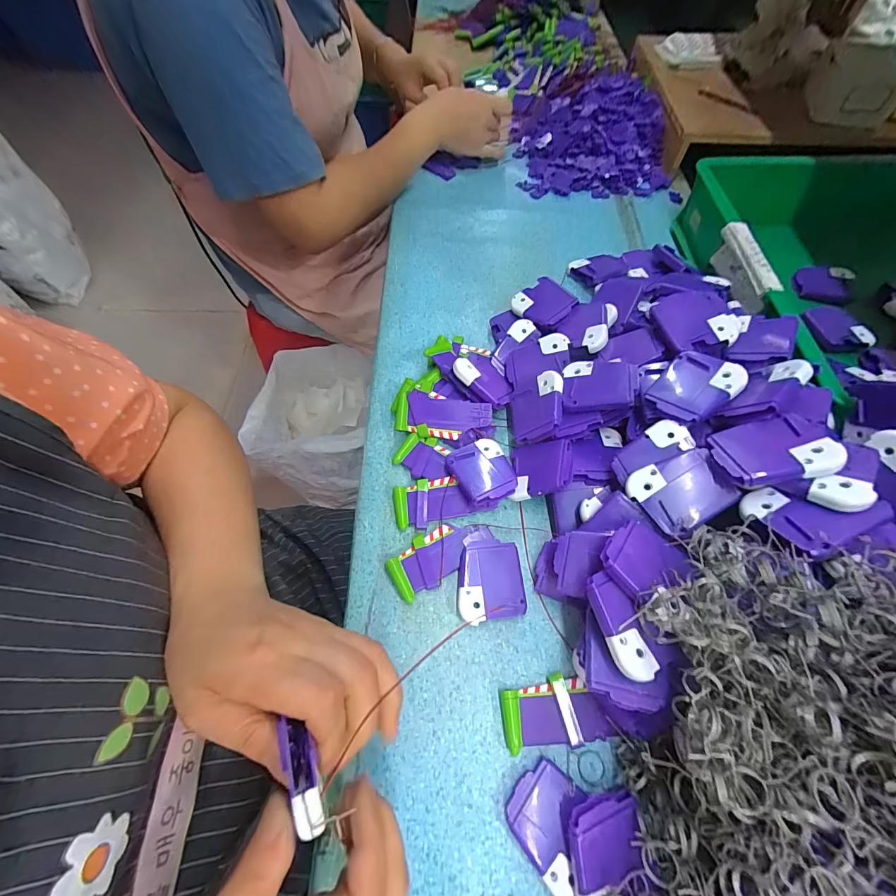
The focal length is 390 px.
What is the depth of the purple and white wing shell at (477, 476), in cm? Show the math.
Endpoints: (468, 444), (497, 502)
Real size ≈ 5.8 cm
Size in the image = √((497 - 468)² + (502 - 444)²) = 65 px
Depth = focal length · real size / size in the image = 390 · 5.8 / 65 = 34.8 cm
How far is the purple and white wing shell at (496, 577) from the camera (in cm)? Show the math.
Endpoints: (485, 529), (485, 621)
Real size ≈ 7.5 cm
Size in the image = 621 - 529 = 92 px
Depth = focal length · real size / size in the image = 390 · 7.5 / 92 = 31.8 cm
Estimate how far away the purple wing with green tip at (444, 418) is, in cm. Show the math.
Endpoints: (397, 407), (491, 427)
Real size ≈ 9.1 cm
Size in the image = √((491 - 397)² + (427 - 407)²) = 96 px
Depth = focal length · real size / size in the image = 390 · 9.1 / 96 = 37.0 cm
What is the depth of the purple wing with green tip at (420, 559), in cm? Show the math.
Endpoints: (394, 589), (465, 530)
Real size ≈ 7.7 cm
Size in the image = √((465 - 394)² + (589 - 530)²) = 92 px
Depth = focal length · real size / size in the image = 390 · 7.7 / 92 = 32.6 cm
